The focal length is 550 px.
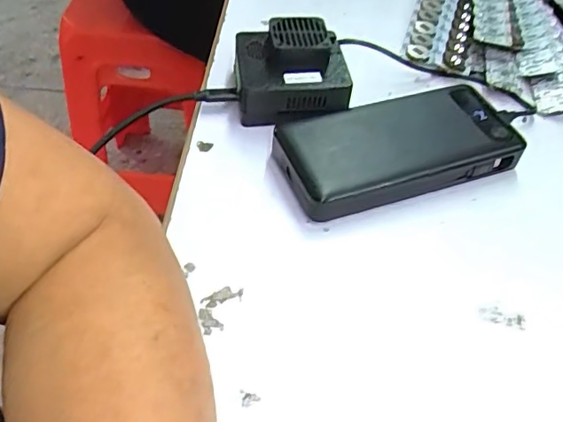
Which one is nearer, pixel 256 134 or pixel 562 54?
pixel 256 134

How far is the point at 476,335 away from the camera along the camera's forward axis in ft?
0.97

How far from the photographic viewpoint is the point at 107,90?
1032 millimetres

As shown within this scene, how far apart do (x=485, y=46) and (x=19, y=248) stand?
1.326ft

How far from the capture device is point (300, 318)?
0.964 feet

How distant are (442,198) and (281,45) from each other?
15.5 centimetres

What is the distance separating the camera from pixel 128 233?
0.24 m

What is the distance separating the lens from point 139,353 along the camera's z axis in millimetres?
210

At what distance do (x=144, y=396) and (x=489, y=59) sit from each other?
40.1 cm

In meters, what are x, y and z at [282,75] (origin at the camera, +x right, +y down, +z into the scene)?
(0.001, -0.096, 0.390)

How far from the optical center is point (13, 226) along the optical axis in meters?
0.21

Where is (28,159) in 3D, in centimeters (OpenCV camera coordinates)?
(-9.7, -2.0, 21.1)

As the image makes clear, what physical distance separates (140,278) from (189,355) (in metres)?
0.04

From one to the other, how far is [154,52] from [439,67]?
60.3 cm

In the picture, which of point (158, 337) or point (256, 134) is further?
point (256, 134)

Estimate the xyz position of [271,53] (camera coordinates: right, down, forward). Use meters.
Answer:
(-0.007, -0.112, 0.391)

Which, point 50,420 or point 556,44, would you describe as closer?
point 50,420

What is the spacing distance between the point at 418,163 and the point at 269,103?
0.11 m

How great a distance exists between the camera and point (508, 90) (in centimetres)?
43.8

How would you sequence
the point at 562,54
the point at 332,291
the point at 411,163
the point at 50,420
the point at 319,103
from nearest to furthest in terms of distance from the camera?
the point at 50,420 < the point at 332,291 < the point at 411,163 < the point at 319,103 < the point at 562,54

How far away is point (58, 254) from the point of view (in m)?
0.23

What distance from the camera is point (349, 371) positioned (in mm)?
278

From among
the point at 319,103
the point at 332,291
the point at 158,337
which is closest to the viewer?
the point at 158,337
